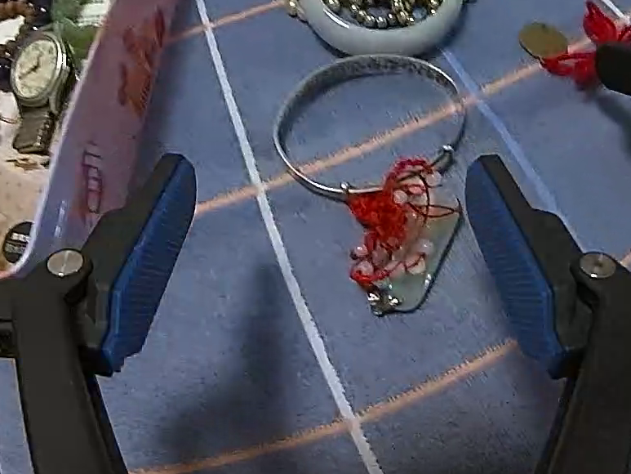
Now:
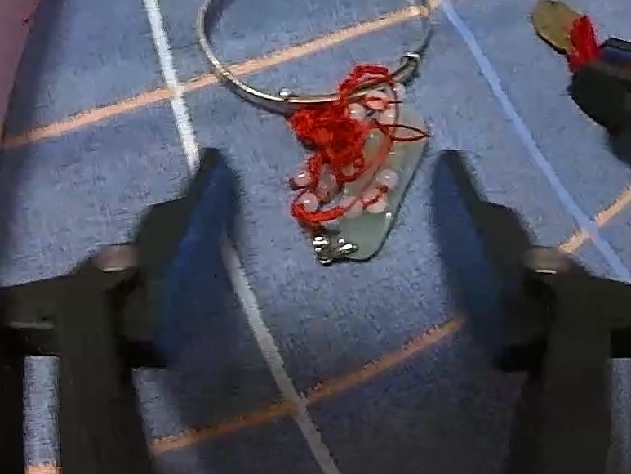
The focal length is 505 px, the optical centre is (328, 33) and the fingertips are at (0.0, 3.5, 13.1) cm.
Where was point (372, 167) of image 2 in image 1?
[411, 238]
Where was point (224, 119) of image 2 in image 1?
[299, 208]
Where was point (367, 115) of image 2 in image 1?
[408, 199]
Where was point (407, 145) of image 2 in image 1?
[440, 220]
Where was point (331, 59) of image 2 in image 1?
[383, 155]
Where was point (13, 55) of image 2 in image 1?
[126, 165]
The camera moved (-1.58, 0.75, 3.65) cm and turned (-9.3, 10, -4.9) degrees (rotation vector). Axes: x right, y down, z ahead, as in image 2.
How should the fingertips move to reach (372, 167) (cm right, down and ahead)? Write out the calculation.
Same point in image 1: (411, 238)
Lens distortion: noticeable, but triangulation still works here
Corrected for the turn = (411, 238) rotated by (9.3, -10, 4.9) degrees = (307, 148)
Parallax in x = 307 - 372 = -65 px
Pixels from centre = 307 - 328 = -21 px
Depth = (focal length × move right - pixels from centre × move ahead) / parallax = (505 × (-1.58) - (-21) × 3.65) / (-65) = (-797.9 - (-76.65)) / (-65) = -721.25 / (-65) = 11.1 cm
Right of the camera = (x - centre x) × depth / focal length = (372 - 328) × 11.1 / 505 = 1.0 cm
Down from the camera = (y - centre y) × depth / focal length = (167 - 33) × 11.1 / 505 = 2.9 cm
Offset = (right, down, depth) - fingertips = (1.0, 2.9, 11.1) - (0.0, 3.5, 13.1) = (1.0, -0.6, -2.0) cm
Would the fingertips close on that exact spot? yes
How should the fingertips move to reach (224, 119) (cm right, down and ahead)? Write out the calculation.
Same point in image 1: (299, 208)
Lens distortion: small
Corrected for the turn = (299, 208) rotated by (9.3, -10, 4.9) degrees = (200, 117)
Parallax in x = 200 - 224 = -24 px
Pixels from centre = 200 - 328 = -128 px
Depth = (focal length × move right - pixels from centre × move ahead) / parallax = (505 × (-1.58) - (-128) × 3.65) / (-24) = (-797.9 - (-467.2)) / (-24) = -330.7 / (-24) = 13.8 cm
Right of the camera = (x - centre x) × depth / focal length = (224 - 328) × 13.8 / 505 = -2.8 cm
Down from the camera = (y - centre y) × depth / focal length = (119 - 33) × 13.8 / 505 = 2.4 cm
Offset = (right, down, depth) - fingertips = (-2.8, 2.4, 13.8) - (0.0, 3.5, 13.1) = (-2.8, -1.1, 0.7) cm
Would the fingertips close on that exact spot? maybe
